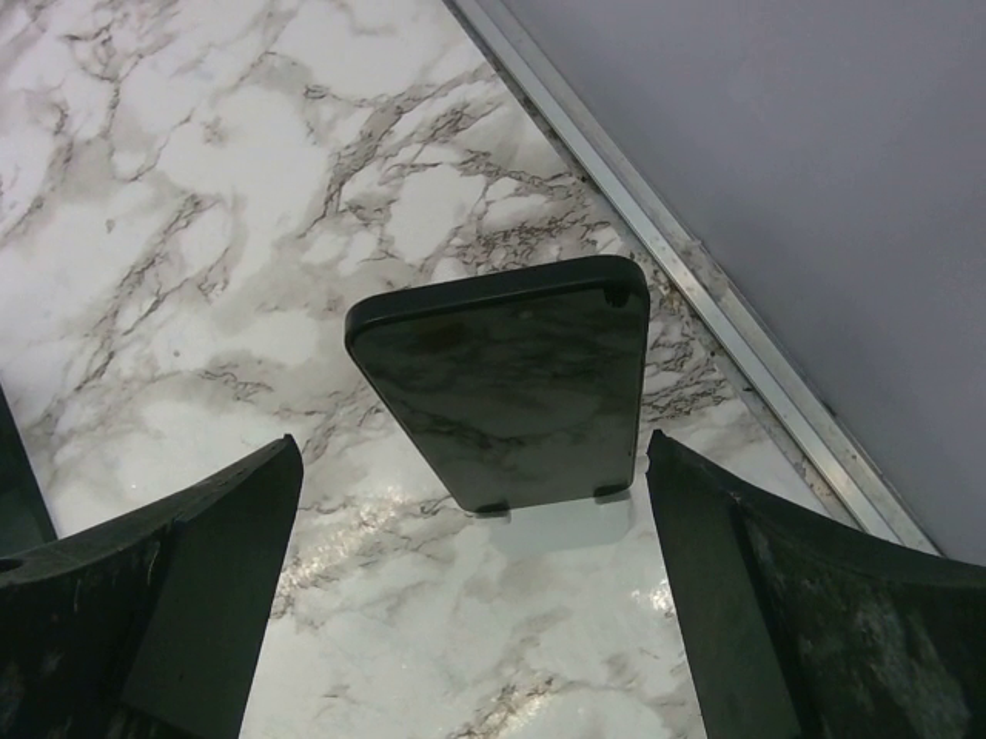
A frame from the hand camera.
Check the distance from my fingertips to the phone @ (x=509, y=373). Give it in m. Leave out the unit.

0.022

